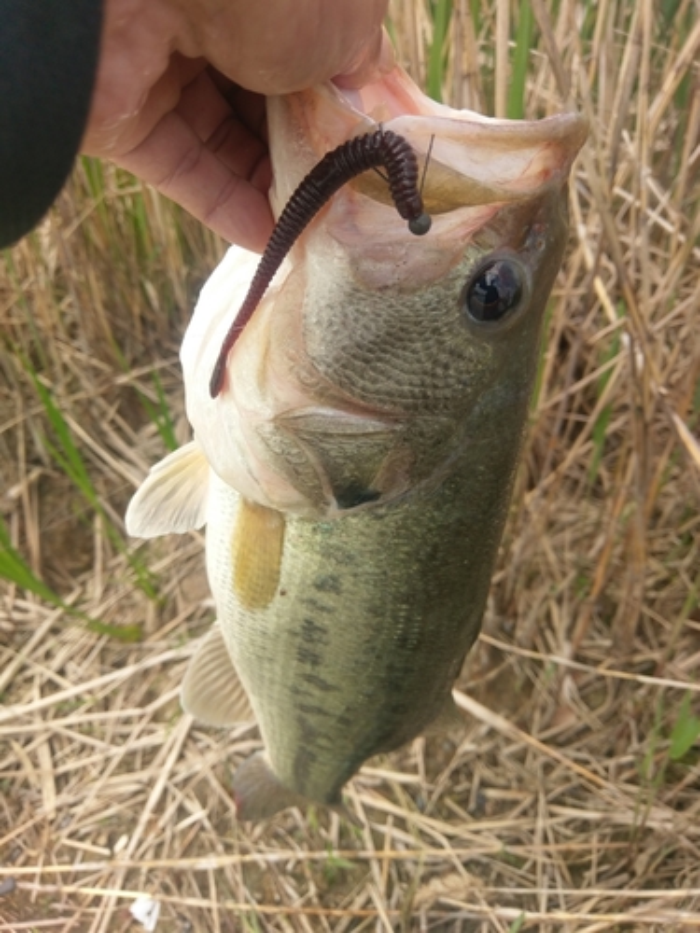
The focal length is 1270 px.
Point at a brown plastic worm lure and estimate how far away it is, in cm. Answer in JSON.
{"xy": [312, 204], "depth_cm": 39.2}
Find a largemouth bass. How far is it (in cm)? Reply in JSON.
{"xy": [363, 433], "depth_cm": 44.6}
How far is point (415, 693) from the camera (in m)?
0.546
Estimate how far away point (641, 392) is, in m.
0.585
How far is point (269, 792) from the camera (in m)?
0.621
